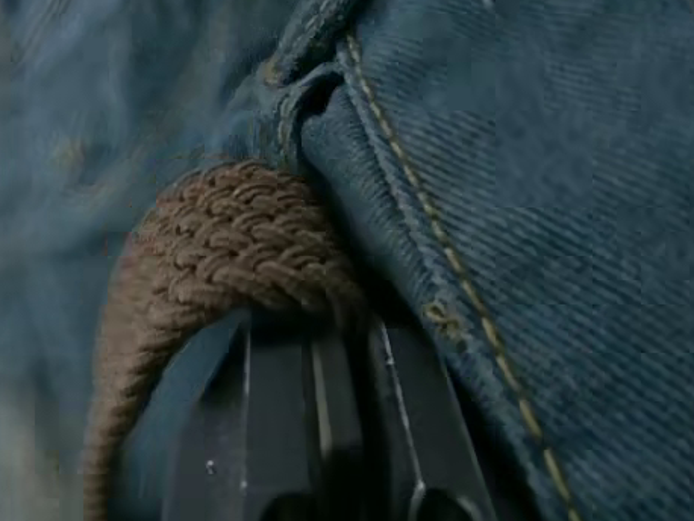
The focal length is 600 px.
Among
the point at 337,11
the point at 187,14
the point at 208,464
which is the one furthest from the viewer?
the point at 187,14

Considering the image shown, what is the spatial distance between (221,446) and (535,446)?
1.27 inches

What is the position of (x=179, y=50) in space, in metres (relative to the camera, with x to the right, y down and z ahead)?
(-0.038, -0.048, 0.135)

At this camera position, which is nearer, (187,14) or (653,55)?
(653,55)

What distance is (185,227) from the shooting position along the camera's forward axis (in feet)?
0.254

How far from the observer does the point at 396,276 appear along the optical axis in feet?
0.242

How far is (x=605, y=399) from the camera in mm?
61

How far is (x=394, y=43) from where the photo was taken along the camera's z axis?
0.079 metres

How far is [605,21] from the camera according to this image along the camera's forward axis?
2.73 inches

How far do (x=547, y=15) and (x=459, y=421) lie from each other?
0.155ft

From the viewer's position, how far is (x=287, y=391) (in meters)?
0.063

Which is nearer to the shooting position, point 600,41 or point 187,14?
point 600,41

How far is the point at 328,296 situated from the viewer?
72mm

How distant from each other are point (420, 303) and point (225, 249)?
0.025 metres

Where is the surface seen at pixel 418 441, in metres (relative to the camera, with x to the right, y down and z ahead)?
(0.007, 0.018, 0.060)

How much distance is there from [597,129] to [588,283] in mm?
17

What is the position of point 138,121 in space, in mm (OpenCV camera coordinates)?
(-50, -33, 140)

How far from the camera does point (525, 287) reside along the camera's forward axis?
6.6cm

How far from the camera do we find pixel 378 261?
0.076 m

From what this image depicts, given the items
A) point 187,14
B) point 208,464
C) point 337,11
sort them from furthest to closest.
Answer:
point 187,14, point 337,11, point 208,464

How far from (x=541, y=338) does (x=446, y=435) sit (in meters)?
0.014

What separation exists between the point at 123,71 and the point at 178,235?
0.087m
